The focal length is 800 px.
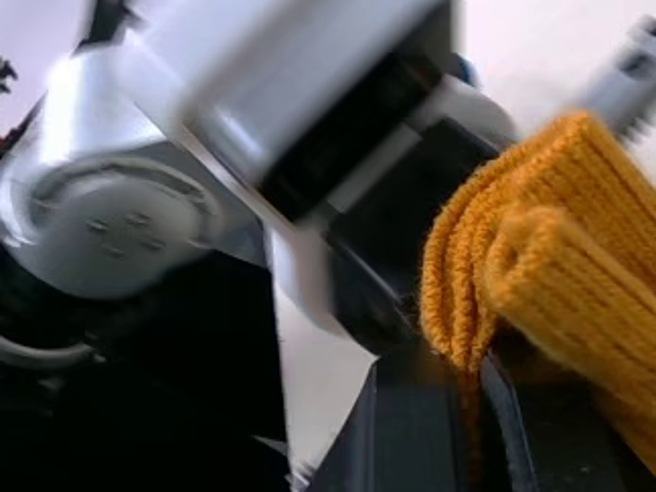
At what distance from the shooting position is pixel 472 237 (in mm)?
88

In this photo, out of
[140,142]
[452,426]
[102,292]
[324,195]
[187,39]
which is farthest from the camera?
[102,292]

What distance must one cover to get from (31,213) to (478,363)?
0.571 feet

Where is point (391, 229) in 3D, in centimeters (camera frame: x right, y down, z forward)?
(1.1, -0.3, 13.1)

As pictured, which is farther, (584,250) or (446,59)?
(446,59)

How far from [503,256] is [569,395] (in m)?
0.015

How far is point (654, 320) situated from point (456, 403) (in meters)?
0.021

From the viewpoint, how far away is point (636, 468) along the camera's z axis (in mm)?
63

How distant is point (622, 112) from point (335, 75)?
0.211 ft

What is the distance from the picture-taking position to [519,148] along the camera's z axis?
10.0cm

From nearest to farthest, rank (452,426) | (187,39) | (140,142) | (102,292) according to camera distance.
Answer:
(452,426)
(187,39)
(140,142)
(102,292)

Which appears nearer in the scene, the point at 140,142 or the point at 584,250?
the point at 584,250

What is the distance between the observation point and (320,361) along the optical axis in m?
0.279

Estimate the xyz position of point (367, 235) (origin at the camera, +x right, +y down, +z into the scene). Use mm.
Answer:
(7, -2, 132)

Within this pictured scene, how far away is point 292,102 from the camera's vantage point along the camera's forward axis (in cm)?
11.1

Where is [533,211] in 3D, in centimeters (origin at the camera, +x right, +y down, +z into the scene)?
(2.1, -0.3, 7.8)

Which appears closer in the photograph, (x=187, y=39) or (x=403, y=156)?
(x=187, y=39)

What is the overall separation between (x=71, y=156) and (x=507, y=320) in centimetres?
16.2

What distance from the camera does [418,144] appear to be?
134mm

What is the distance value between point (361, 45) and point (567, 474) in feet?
0.221

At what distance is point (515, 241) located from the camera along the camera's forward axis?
0.255ft

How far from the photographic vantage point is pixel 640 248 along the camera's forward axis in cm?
8.5

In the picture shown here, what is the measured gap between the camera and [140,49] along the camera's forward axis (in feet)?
0.362
